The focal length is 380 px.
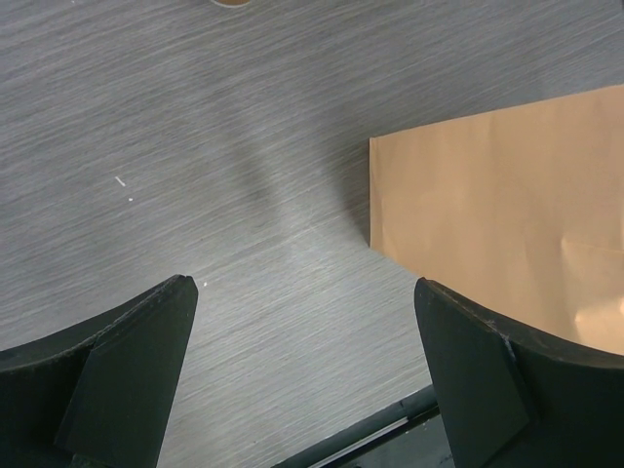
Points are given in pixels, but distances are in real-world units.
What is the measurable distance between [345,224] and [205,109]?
16.9 cm

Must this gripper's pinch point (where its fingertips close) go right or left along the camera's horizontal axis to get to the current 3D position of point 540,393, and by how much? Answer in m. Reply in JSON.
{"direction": "right", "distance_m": 0.045}

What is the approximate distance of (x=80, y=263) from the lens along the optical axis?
0.340m

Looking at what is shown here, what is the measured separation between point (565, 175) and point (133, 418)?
171 mm

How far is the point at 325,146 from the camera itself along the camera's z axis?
1.202 feet

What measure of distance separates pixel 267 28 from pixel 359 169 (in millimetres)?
152

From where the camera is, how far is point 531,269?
0.172 metres

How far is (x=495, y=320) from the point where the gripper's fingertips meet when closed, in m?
0.072

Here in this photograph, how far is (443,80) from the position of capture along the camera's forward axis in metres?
0.379

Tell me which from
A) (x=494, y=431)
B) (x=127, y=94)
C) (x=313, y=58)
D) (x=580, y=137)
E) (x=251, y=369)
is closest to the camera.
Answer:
(x=494, y=431)

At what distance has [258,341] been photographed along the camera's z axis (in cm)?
38.6

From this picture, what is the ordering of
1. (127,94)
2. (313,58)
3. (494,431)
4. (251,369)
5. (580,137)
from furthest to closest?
(251,369), (313,58), (127,94), (580,137), (494,431)

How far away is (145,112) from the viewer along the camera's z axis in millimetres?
330

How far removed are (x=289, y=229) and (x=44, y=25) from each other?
0.857ft

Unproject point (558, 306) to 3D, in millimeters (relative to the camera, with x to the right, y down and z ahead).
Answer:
(103, 29, 158)

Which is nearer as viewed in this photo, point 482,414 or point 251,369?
point 482,414

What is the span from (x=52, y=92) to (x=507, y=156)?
34.5 centimetres

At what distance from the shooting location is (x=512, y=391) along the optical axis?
0.258 ft

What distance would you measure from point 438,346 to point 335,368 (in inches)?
12.03

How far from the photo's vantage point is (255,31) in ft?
1.105

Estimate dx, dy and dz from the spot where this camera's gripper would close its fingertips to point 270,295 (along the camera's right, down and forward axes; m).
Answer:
(-0.039, 0.041, 0.231)

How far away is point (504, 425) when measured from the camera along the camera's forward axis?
0.082m

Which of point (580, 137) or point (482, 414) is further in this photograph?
point (580, 137)

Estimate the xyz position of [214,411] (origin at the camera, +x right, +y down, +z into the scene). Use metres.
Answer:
(-0.100, 0.180, 0.389)

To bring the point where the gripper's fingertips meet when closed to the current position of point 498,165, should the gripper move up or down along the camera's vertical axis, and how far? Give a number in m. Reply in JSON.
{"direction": "up", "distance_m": 0.054}

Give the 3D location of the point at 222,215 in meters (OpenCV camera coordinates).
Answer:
(-0.084, -0.019, 0.358)
